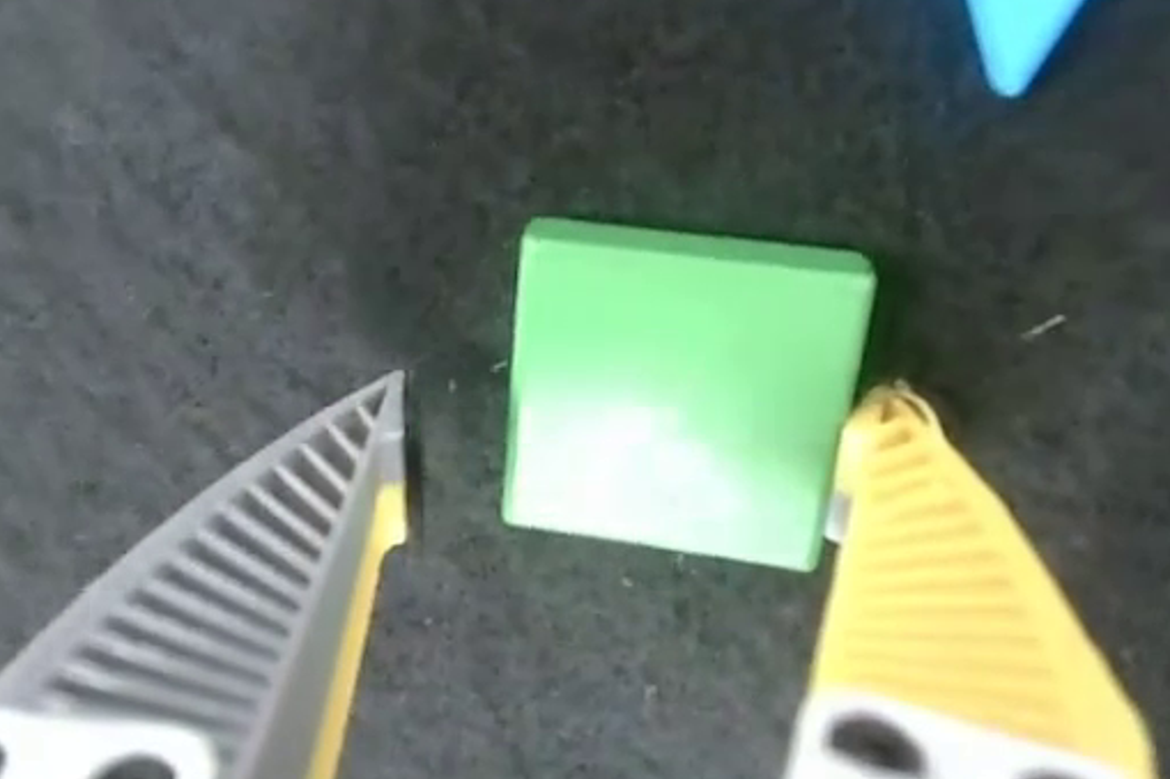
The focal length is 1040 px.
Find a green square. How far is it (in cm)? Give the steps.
Pixel: (686, 364)
Edge pixels: (511, 365), (846, 413)
Apparent size = √((846 - 511)² + (413 - 365)²) = 338 px
Physical size ≈ 3.5 cm
Distance = focal length · physical size / apparent size = 1040 · 3.5 / 338 = 10.8 cm
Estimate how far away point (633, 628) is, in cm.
12.7
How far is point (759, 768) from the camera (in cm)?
12.8
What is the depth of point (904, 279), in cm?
10.4
